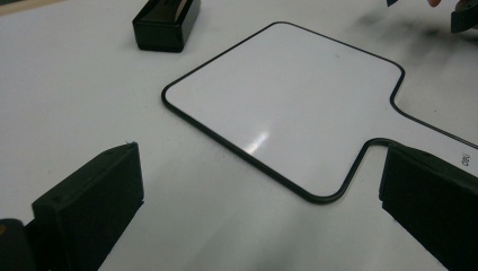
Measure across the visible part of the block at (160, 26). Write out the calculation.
True size: about 6.7 cm
Edge pixels: (133, 26), (193, 26)
Size in the image = 193 - 133 = 60 px
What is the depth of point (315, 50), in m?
0.271
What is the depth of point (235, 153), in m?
0.174
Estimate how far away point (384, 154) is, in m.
0.181
